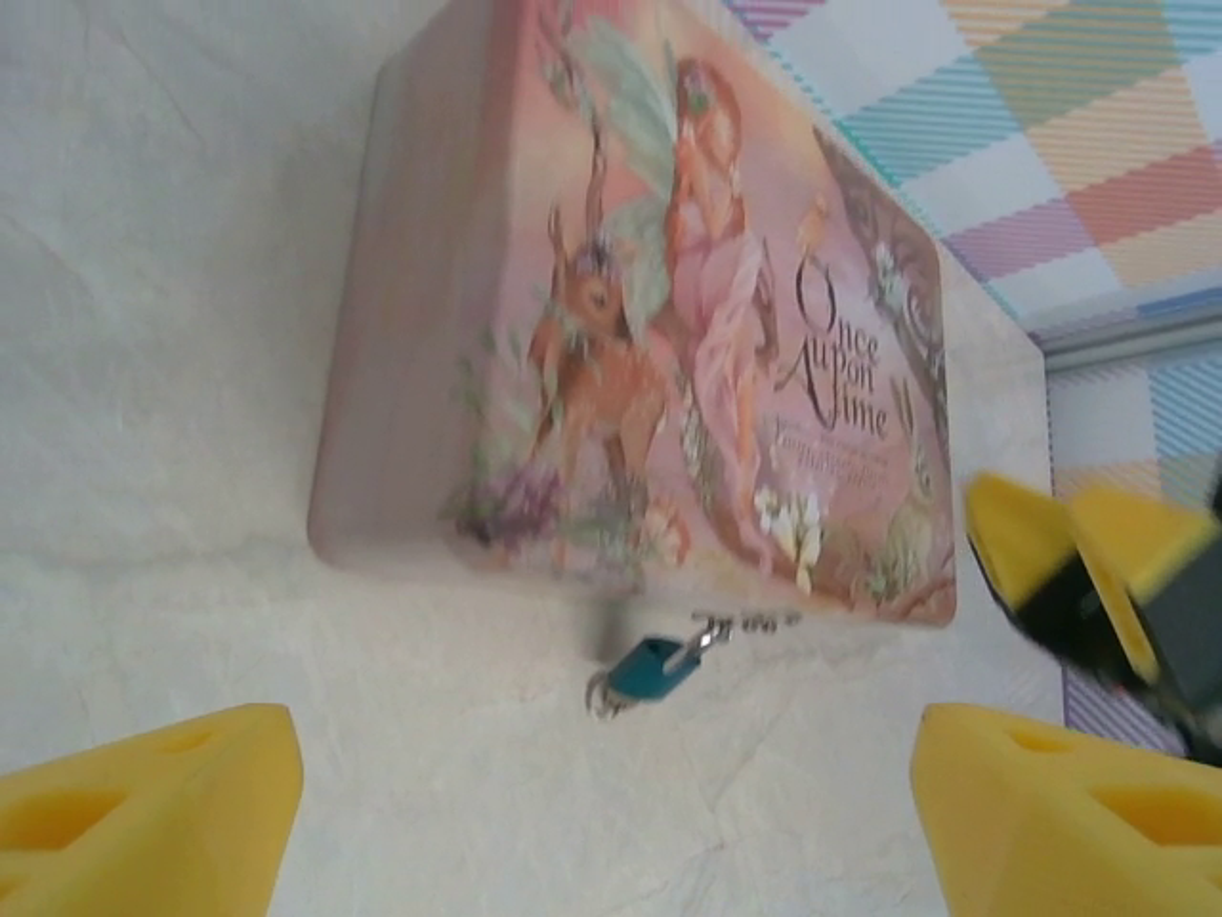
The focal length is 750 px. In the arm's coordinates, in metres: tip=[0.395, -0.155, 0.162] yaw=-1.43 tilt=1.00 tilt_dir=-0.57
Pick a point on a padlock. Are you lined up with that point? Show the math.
Padlock: pixel (653, 671)
Spot straight below the gripper: (208, 696)
Gap right in the image ≈ 0.134 m
Gap up in the image ≈ 0.003 m
Image right, in the arm's axes = (cos(yaw), sin(yaw)) = (cos(-1.43), sin(-1.43)) = (0.140, -0.990)
Image up, in the arm's axes = (-sin(yaw), cos(yaw)) = (0.990, 0.140)
Move = gap right · image right + gap up · image up = 0.134 · (0.140, -0.990) + 0.003 · (0.990, 0.140) = (0.022, -0.132) m
Target = tip + move = (0.395, -0.155) + (0.022, -0.132) = (0.417, -0.287) m
Length of the move = √(0.022² + (-0.132)²) = 0.134 m
Lined up (within 0.02 m)? 0.134 ≥ 0.02, so no
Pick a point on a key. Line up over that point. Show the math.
Key: pixel (606, 700)
Spot straight below the gripper: (208, 696)
Gap right in the image ≈ 0.141 m
Gap up in the image ≈ -0.008 m
Image right, in the arm's axes = (cos(yaw), sin(yaw)) = (cos(-1.43), sin(-1.43)) = (0.140, -0.990)
Image up, in the arm's axes = (-sin(yaw), cos(yaw)) = (0.990, 0.140)
Move = gap right · image right + gap up · image up = 0.141 · (0.140, -0.990) + (-0.008) · (0.990, 0.140) = (0.012, -0.141) m
Target = tip + move = (0.395, -0.155) + (0.012, -0.141) = (0.407, -0.296) m
Length of the move = √(0.012² + (-0.141)²) = 0.142 m
Lined up to begin with (within 0.02 m)? 0.142 ≥ 0.02, so no
